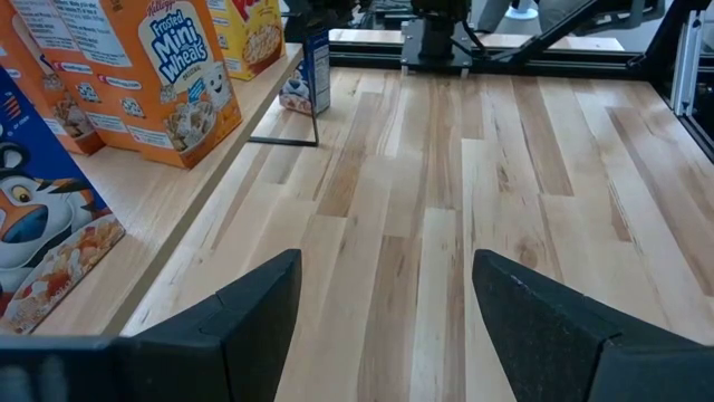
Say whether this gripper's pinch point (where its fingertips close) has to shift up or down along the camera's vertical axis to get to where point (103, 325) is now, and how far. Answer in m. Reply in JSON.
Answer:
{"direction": "down", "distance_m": 0.043}

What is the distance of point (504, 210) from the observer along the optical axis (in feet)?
1.387

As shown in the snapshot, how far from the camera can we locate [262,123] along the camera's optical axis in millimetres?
570

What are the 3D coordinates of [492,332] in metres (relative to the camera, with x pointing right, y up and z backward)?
(0.035, -0.034, -0.095)

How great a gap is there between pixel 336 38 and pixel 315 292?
0.590 meters

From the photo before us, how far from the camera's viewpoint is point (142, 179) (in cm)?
25.8

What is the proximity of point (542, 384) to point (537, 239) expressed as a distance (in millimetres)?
352

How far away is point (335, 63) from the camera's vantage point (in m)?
0.694

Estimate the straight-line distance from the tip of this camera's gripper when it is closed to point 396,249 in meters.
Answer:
0.283

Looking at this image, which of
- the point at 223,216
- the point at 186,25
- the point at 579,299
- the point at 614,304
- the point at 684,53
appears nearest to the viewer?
the point at 579,299

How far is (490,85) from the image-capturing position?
2.055 feet

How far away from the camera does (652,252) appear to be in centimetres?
37.3

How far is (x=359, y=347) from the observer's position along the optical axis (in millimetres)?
317

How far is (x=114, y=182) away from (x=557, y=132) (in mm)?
543

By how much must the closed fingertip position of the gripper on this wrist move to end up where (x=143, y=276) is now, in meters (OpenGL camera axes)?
(-0.133, -0.022, -0.095)

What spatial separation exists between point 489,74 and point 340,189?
0.389 meters

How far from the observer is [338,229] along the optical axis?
412mm

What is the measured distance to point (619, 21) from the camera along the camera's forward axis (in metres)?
0.576

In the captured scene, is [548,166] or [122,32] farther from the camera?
[548,166]

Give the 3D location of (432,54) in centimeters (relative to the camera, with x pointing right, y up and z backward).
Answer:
(13.1, 27.0, -64.9)

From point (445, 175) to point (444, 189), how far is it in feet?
0.082

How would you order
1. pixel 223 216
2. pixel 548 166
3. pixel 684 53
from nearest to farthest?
1. pixel 223 216
2. pixel 548 166
3. pixel 684 53

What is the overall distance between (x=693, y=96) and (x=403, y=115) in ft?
1.448

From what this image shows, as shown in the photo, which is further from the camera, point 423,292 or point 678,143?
point 678,143

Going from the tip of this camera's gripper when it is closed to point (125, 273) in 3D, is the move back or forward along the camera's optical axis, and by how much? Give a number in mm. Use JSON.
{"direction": "forward", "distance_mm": 93}

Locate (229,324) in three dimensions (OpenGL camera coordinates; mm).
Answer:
(-23, -21, -63)

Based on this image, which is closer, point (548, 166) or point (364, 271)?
point (364, 271)
